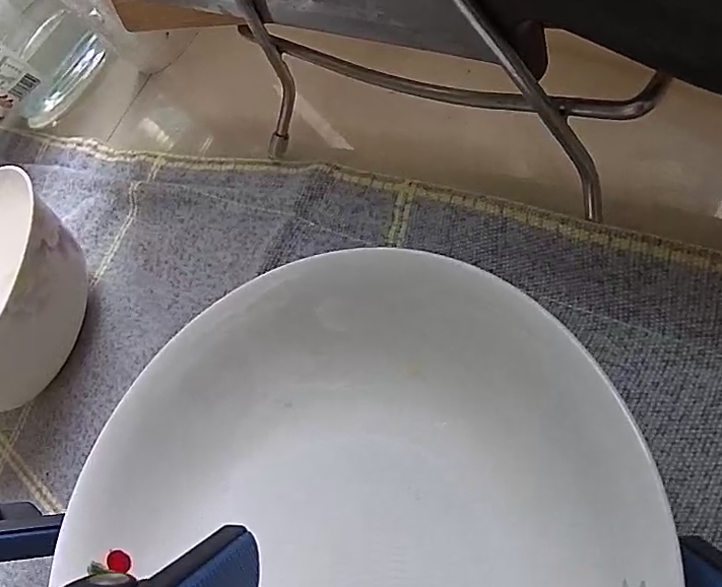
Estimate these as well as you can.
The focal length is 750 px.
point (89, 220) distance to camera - 35 centimeters
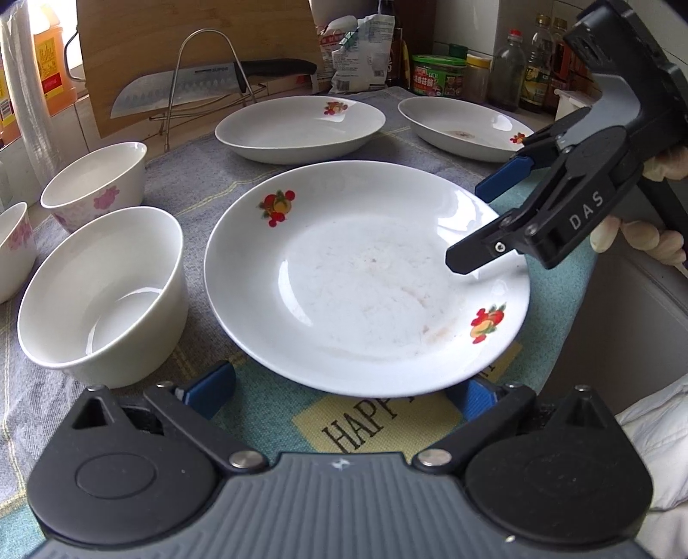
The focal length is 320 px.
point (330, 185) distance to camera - 23 centimeters
